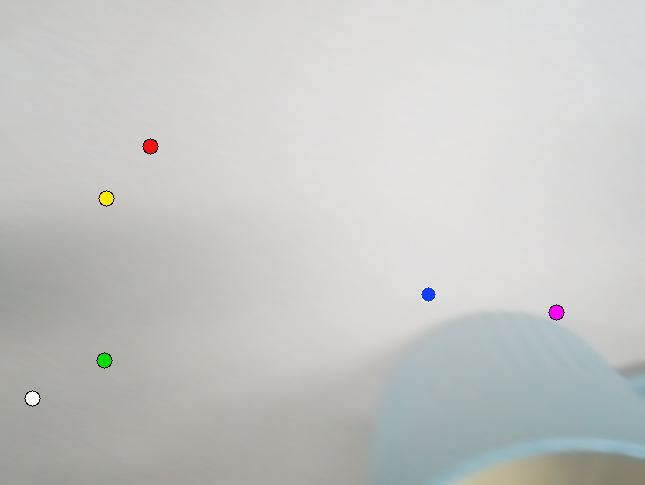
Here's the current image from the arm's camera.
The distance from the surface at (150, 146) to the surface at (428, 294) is 4 inches.
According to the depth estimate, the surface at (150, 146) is 9 inches from the camera.
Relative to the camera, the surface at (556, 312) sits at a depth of 9 inches.
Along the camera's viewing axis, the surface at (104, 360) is 9 inches out.
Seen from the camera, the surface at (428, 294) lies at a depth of 9 inches.
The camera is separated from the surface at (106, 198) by 9 inches.
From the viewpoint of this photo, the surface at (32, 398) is 9 inches away.
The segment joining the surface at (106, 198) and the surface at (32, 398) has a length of 3 inches.
